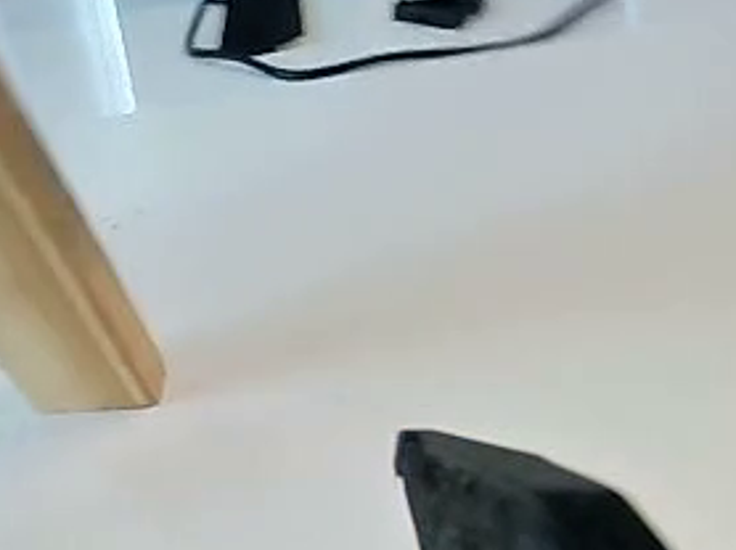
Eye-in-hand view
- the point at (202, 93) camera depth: 400 millimetres
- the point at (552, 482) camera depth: 77 millimetres
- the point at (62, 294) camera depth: 183 millimetres
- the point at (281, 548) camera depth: 170 millimetres
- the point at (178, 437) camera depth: 199 millimetres
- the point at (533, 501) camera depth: 74 millimetres
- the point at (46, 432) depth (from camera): 196 millimetres
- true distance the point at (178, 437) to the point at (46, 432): 35 millimetres
